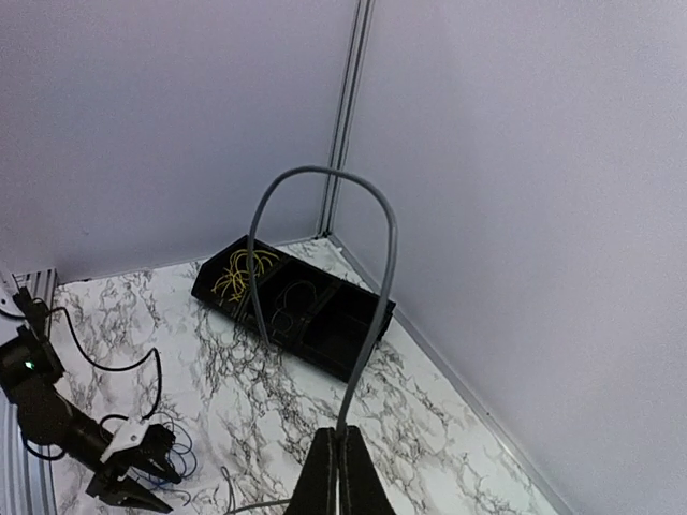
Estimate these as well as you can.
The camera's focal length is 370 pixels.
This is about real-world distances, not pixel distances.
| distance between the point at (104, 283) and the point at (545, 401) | 0.894 m |
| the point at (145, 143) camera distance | 0.677 m |
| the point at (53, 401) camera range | 0.273 m |
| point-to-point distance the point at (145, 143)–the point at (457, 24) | 0.645 m |
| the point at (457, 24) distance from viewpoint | 0.532 m |
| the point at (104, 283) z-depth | 0.711 m |
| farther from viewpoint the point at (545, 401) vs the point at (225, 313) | The point at (225, 313) |
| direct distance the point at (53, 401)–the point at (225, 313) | 0.420 m |
